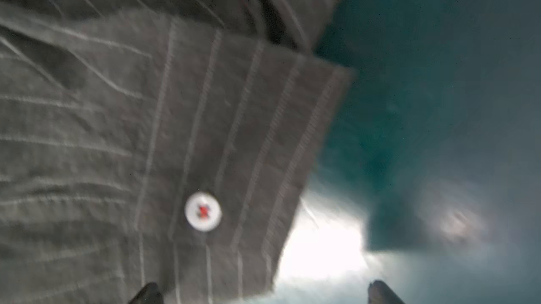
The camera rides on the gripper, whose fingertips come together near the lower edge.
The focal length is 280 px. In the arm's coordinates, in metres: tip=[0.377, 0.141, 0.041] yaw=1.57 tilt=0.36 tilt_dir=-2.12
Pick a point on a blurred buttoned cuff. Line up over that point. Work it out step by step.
Blurred buttoned cuff: pixel (241, 154)
Spot straight below the gripper: (261, 276)
Gap right in the picture: about -0.007 m
Gap up in the picture: about 0.044 m
Picture right, in the arm's axes = (cos(yaw), sin(yaw)) = (cos(1.57), sin(1.57)) = (0.001, 1.000)
Picture up, in the arm's axes = (-sin(yaw), cos(yaw)) = (-1.000, 0.001)
Move = gap right * picture right + gap up * picture up = -0.007 * (0.001, 1.000) + 0.044 * (-1.000, 0.001) = (-0.044, -0.007) m
Target = tip + move = (0.377, 0.141) + (-0.044, -0.007) = (0.333, 0.134) m
Distance to move = sqrt((-0.044)^2 + (-0.007)^2) = 0.045 m
Lined up already (within 0.02 m)? 0.045 >= 0.02, so no
